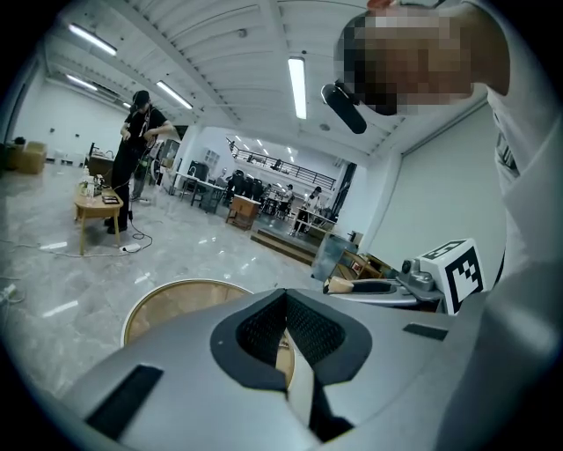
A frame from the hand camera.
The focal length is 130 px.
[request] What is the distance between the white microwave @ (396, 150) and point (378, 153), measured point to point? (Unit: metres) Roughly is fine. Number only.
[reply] not visible
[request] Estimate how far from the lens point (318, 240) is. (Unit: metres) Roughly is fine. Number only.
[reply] 4.0
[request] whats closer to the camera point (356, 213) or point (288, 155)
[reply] point (356, 213)
